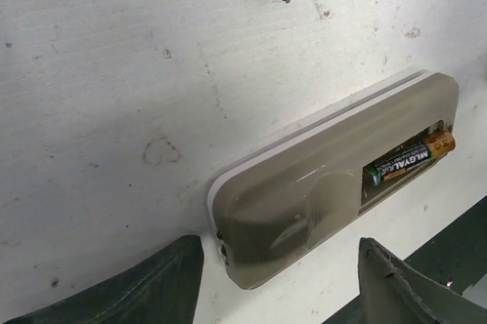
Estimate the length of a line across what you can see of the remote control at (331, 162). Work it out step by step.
Actual size ≈ 4.6 cm
Edges: (302, 120), (364, 211)
Size in the image = √((364 - 302)² + (211 - 120)²) = 110 px
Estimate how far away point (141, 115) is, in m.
0.118
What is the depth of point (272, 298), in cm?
20.3
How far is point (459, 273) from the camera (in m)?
0.390
